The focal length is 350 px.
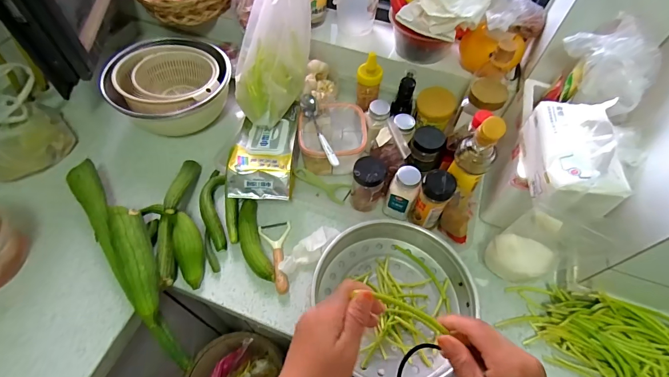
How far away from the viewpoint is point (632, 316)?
0.567m

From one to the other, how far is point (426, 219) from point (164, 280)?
470mm

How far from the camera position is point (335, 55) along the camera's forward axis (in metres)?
0.855

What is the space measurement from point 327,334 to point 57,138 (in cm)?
76.2

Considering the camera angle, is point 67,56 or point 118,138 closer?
point 67,56

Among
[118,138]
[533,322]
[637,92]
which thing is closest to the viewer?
[637,92]

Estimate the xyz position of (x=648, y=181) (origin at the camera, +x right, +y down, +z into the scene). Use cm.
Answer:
(45.3, -1.0, 51.1)

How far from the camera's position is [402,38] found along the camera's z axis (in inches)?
29.81

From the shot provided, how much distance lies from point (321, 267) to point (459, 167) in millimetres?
284

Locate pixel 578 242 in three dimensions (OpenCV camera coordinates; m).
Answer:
(0.441, 0.098, 0.638)

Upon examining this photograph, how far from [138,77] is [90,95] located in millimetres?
222

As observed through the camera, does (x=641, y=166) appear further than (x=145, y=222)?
No

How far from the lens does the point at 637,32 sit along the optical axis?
522 millimetres

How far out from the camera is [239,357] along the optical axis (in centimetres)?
103.4

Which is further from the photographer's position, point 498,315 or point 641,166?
point 498,315

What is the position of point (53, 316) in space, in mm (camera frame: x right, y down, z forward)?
(-467, 212, 567)

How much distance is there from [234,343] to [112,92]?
74.1 cm

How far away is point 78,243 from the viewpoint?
629 millimetres

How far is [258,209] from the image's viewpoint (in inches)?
27.42

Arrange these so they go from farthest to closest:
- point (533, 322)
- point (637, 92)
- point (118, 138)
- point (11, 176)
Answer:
point (118, 138), point (11, 176), point (533, 322), point (637, 92)

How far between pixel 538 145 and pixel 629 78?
167 mm

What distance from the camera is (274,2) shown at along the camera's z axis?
59.6 centimetres

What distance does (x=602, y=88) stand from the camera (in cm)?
55.7
